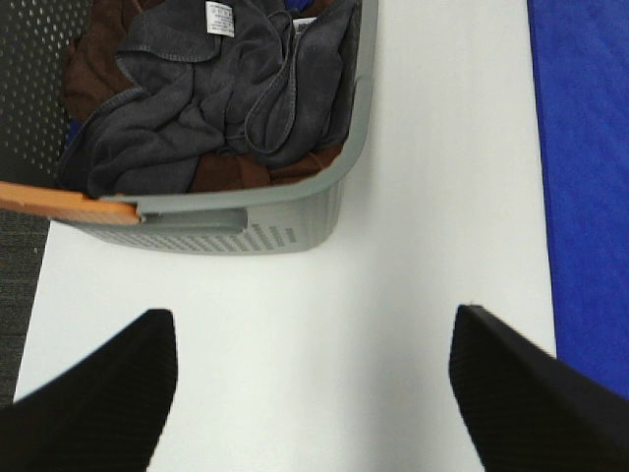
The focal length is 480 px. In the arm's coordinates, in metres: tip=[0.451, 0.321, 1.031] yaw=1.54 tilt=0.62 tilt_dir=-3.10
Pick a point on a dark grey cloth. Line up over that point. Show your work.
Dark grey cloth: at (254, 90)
Spot straight below the gripper: (322, 341)
Error right in the image: about -0.063 m
Error up in the image: about 0.215 m
Image right, in the arm's axes = (cos(yaw), sin(yaw)) = (cos(1.54), sin(1.54)) = (0.031, 1.000)
Image up, in the arm's axes = (-sin(yaw), cos(yaw)) = (-1.000, 0.031)
Move = error right * image right + error up * image up = -0.063 * (0.031, 1.000) + 0.215 * (-1.000, 0.031) = (-0.217, -0.056) m
New position = tip + move = (0.451, 0.321) + (-0.217, -0.056) = (0.234, 0.265) m
Length of the move = sqrt((-0.217)^2 + (-0.056)^2) = 0.224 m
Already lined up (within 0.02 m)? 0.224 >= 0.02, so no
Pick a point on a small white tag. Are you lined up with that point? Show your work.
Small white tag: at (300, 24)
Spot straight below the gripper: (322, 341)
Error right in the image: about -0.021 m
Error up in the image: about 0.272 m
Image right, in the arm's axes = (cos(yaw), sin(yaw)) = (cos(1.54), sin(1.54)) = (0.031, 1.000)
Image up, in the arm's axes = (-sin(yaw), cos(yaw)) = (-1.000, 0.031)
Move = error right * image right + error up * image up = -0.021 * (0.031, 1.000) + 0.272 * (-1.000, 0.031) = (-0.273, -0.013) m
New position = tip + move = (0.451, 0.321) + (-0.273, -0.013) = (0.178, 0.308) m
Length of the move = sqrt((-0.273)^2 + (-0.013)^2) = 0.273 m
Lined up (within 0.02 m)? 0.273 >= 0.02, so no
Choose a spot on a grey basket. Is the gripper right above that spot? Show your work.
Grey basket: at (285, 218)
Spot straight below the gripper: (322, 341)
Error right in the image: about -0.022 m
Error up in the image: about 0.072 m
Image right, in the arm's axes = (cos(yaw), sin(yaw)) = (cos(1.54), sin(1.54)) = (0.031, 1.000)
Image up, in the arm's axes = (-sin(yaw), cos(yaw)) = (-1.000, 0.031)
Move = error right * image right + error up * image up = -0.022 * (0.031, 1.000) + 0.072 * (-1.000, 0.031) = (-0.073, -0.020) m
New position = tip + move = (0.451, 0.321) + (-0.073, -0.020) = (0.378, 0.301) m
Length of the move = sqrt((-0.073)^2 + (-0.020)^2) = 0.076 m
Lined up (within 0.02 m)? 0.076 >= 0.02, so no
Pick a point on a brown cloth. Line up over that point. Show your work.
Brown cloth: at (92, 76)
Spot straight below the gripper: (322, 341)
Error right in the image: about -0.199 m
Error up in the image: about 0.219 m
Image right, in the arm's axes = (cos(yaw), sin(yaw)) = (cos(1.54), sin(1.54)) = (0.031, 1.000)
Image up, in the arm's axes = (-sin(yaw), cos(yaw)) = (-1.000, 0.031)
Move = error right * image right + error up * image up = -0.199 * (0.031, 1.000) + 0.219 * (-1.000, 0.031) = (-0.225, -0.192) m
New position = tip + move = (0.451, 0.321) + (-0.225, -0.192) = (0.226, 0.129) m
Length of the move = sqrt((-0.225)^2 + (-0.192)^2) = 0.296 m
Already lined up (within 0.02 m)? 0.296 >= 0.02, so no
